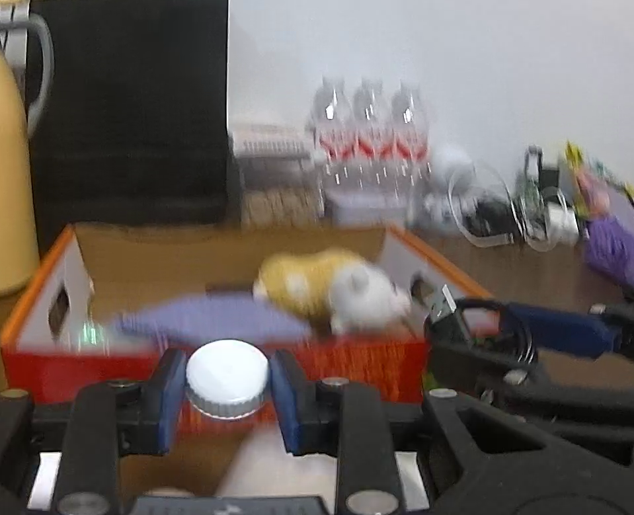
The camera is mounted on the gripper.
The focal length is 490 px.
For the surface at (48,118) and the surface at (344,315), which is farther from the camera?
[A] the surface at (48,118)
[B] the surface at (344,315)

[A]

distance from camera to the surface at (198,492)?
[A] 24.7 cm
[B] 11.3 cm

[A]

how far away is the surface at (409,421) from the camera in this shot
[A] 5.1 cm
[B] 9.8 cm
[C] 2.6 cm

[B]

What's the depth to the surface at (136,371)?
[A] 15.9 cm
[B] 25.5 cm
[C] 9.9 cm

[B]

